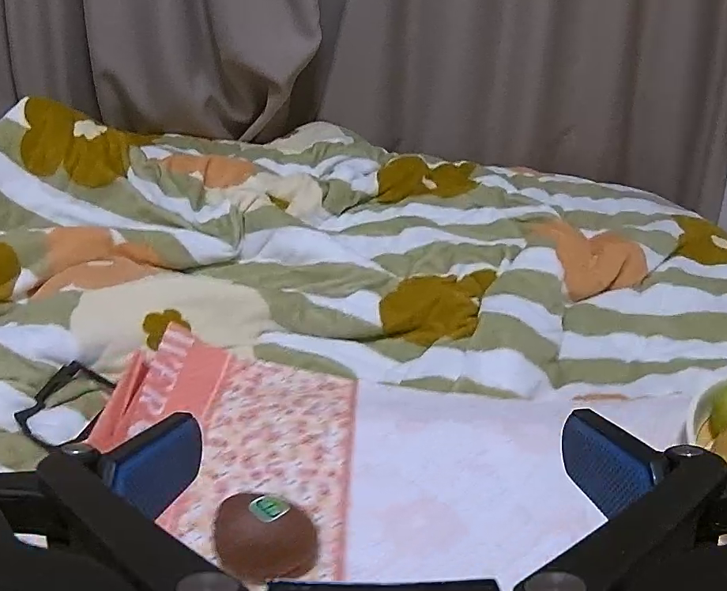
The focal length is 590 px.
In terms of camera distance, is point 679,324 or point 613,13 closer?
point 679,324

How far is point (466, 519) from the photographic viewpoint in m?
0.38

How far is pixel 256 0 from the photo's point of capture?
1.19 metres

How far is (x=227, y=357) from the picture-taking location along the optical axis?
0.52 meters

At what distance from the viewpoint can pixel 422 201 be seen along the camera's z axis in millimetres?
1203

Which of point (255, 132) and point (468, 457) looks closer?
point (468, 457)

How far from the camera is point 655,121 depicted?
143.0 centimetres

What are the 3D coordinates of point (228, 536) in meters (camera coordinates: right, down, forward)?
(-0.079, 0.140, 0.319)

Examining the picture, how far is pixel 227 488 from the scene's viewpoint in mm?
386

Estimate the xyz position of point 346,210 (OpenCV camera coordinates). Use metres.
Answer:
(-0.034, -0.167, 1.153)

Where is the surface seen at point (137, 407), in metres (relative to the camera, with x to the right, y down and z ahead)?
(-0.175, 0.087, 0.428)

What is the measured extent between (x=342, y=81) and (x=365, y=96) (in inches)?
2.76

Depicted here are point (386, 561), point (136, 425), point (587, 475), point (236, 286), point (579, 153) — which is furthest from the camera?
point (579, 153)

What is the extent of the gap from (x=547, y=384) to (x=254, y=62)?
3.128 feet

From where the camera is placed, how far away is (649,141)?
1466 mm

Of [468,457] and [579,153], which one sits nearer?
[468,457]

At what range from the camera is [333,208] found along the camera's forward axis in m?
1.14

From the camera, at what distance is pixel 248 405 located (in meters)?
0.46

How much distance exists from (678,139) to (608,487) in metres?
1.62

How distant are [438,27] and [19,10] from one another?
1090mm

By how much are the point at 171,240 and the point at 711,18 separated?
1.39 m

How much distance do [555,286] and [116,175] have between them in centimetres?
78.5

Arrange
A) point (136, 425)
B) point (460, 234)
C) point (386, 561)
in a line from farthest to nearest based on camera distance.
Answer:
point (460, 234) → point (136, 425) → point (386, 561)
